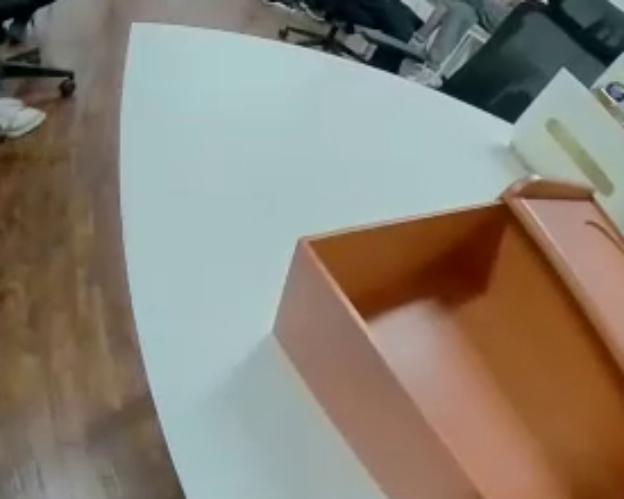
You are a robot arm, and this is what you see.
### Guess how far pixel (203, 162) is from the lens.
Around 199 mm

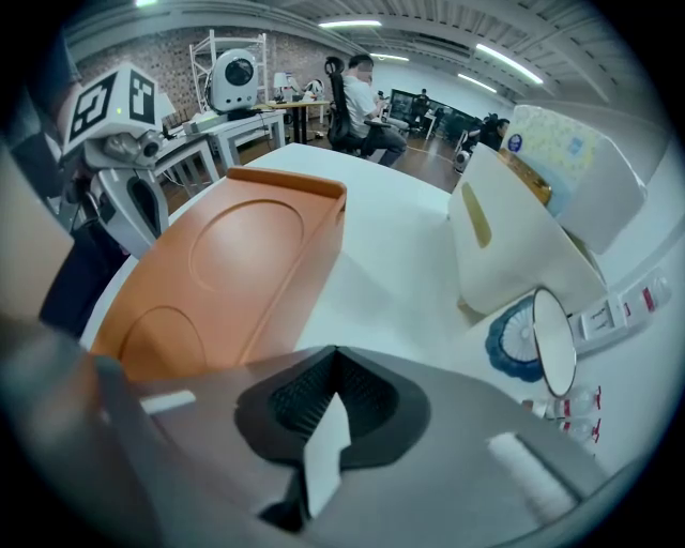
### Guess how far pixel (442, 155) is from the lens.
Around 2616 mm

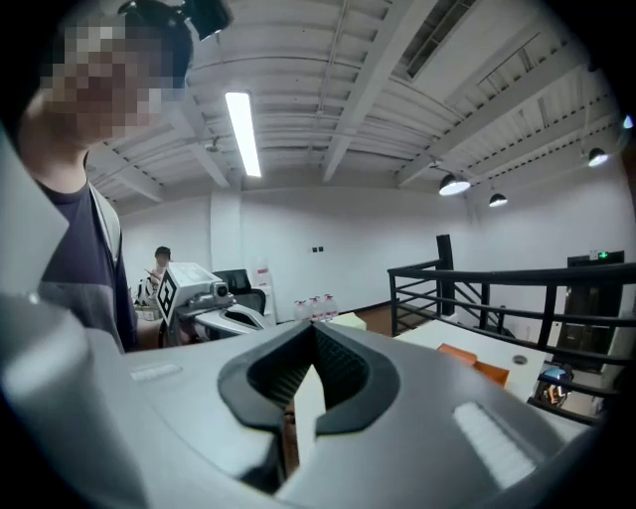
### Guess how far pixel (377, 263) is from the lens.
Around 3026 mm

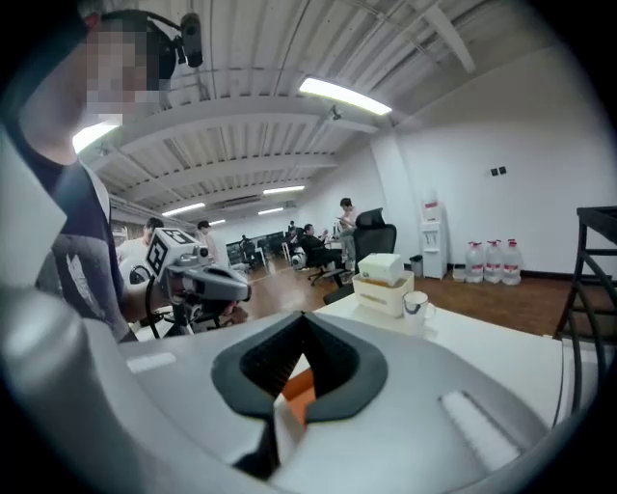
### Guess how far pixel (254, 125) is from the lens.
Around 2012 mm

